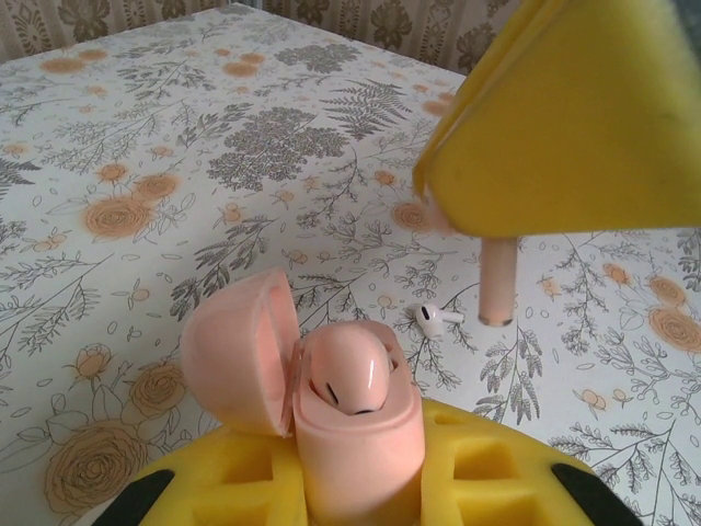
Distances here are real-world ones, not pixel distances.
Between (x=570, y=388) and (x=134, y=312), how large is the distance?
25.7cm

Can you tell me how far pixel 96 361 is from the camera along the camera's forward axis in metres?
0.22

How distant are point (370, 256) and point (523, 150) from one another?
9.75 inches

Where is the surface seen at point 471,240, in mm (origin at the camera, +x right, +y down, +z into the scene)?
(92, -18, 335)

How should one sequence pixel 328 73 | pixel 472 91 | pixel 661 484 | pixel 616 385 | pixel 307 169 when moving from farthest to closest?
pixel 328 73
pixel 307 169
pixel 616 385
pixel 661 484
pixel 472 91

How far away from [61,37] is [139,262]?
0.40 m

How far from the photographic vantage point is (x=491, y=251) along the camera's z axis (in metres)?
0.07

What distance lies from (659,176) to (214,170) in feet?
1.13

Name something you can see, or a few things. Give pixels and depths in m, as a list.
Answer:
- pink charging case (362, 437): 0.058 m
- loose white earbud (437, 319): 0.256 m

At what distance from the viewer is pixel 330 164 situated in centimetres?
38.3

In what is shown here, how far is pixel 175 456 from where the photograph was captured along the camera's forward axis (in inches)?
2.67

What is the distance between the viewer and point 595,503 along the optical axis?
5.4 centimetres

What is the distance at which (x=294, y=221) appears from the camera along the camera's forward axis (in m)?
0.32

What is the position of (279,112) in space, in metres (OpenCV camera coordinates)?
(-0.077, -0.156, 0.439)

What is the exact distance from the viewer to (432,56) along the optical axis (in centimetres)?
65.0

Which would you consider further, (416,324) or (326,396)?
(416,324)

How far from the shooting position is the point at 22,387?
204mm

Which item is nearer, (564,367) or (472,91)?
(472,91)
